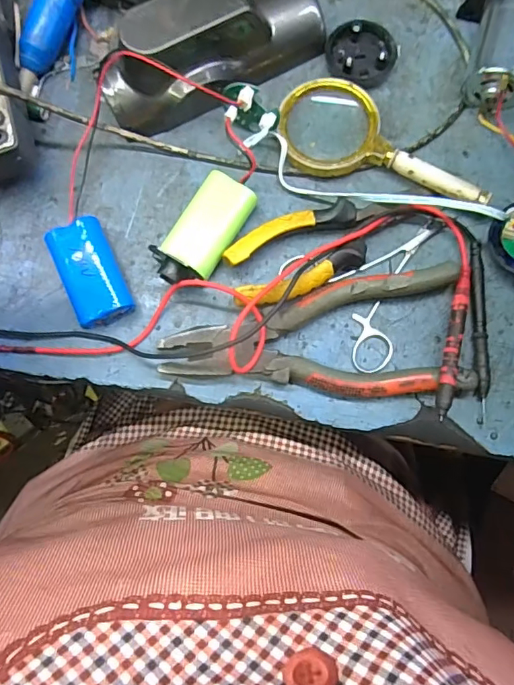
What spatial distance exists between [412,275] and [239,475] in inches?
6.50

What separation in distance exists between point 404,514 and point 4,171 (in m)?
0.352

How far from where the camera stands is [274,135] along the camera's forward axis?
0.337m

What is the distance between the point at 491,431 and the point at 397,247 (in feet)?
0.435

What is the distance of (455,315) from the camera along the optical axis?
1.036 ft

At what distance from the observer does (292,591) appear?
0.190m

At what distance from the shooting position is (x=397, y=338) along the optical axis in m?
0.331

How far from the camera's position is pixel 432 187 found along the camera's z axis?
1.093 feet

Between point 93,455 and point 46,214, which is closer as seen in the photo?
point 46,214

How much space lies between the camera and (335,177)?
13.69 inches

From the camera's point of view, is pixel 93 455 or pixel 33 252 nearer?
pixel 33 252

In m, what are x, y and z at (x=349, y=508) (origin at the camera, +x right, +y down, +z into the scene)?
(0.057, 0.101, 0.311)

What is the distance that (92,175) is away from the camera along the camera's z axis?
13.82 inches

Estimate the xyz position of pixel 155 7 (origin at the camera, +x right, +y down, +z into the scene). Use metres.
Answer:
(-0.063, -0.207, 0.314)

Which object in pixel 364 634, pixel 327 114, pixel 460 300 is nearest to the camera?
pixel 364 634

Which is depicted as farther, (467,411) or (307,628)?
(467,411)

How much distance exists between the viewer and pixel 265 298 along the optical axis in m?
0.315

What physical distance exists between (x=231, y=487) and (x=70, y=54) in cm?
32.0

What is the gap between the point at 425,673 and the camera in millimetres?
156

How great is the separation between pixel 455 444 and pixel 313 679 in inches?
8.02

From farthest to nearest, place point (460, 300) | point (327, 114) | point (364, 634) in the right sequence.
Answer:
point (327, 114) > point (460, 300) > point (364, 634)

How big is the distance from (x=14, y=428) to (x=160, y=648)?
107.2 cm

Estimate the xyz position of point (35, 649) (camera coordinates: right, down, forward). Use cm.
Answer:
(-7.3, 10.1, 16.7)
